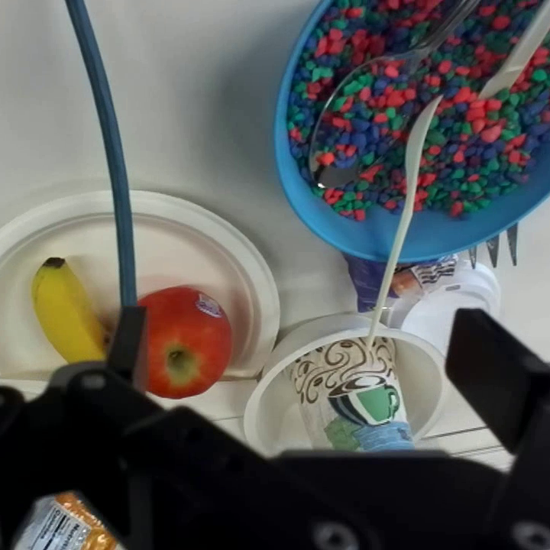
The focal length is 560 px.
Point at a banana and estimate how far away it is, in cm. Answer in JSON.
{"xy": [75, 331], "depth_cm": 37.2}
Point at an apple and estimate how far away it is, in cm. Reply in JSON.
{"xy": [186, 331], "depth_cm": 35.1}
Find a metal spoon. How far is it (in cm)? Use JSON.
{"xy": [332, 174], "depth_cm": 31.9}
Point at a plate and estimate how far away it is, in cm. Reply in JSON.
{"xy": [193, 250], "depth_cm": 38.3}
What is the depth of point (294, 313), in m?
0.43
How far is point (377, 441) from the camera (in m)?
0.36
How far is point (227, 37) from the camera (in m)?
0.31
